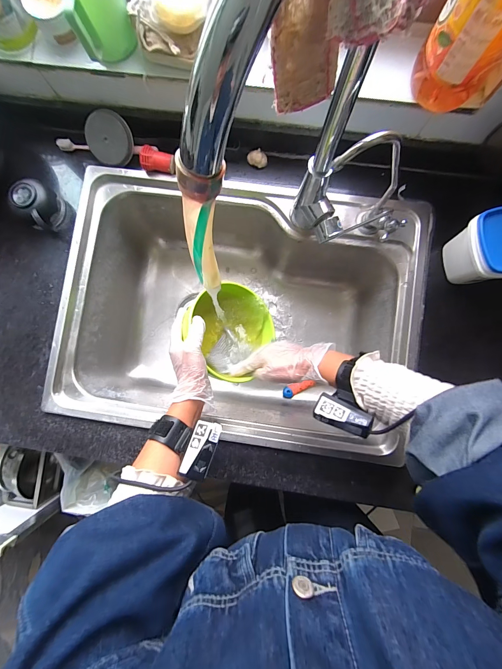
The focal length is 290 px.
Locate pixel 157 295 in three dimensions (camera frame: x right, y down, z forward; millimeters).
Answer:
(-233, -99, 725)

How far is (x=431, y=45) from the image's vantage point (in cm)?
35.0

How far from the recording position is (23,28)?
41.5cm

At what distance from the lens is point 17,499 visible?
2.310ft

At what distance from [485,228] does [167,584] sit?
0.556 meters

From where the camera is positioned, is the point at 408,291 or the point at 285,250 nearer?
the point at 408,291

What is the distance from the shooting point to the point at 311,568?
227mm

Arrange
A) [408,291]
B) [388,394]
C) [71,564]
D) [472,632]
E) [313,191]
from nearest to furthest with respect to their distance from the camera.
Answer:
[472,632] → [71,564] → [388,394] → [313,191] → [408,291]

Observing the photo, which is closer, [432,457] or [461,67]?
[432,457]

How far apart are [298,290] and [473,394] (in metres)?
0.484

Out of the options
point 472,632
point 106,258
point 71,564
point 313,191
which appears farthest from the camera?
point 106,258

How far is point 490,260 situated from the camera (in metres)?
0.397

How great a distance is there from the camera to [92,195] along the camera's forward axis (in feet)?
1.724

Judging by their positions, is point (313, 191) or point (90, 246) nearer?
point (313, 191)

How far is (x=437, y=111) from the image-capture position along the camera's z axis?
1.339 ft

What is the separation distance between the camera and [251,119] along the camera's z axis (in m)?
0.471

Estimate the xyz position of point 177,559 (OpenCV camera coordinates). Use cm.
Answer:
(-6.7, 20.6, 26.5)

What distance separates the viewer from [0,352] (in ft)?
1.690

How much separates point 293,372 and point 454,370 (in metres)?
0.301

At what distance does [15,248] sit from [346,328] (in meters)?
0.678

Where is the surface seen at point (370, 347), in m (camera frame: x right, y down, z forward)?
(0.235, 0.025, 0.573)

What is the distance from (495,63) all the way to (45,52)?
59.9cm

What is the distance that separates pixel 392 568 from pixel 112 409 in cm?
45.3
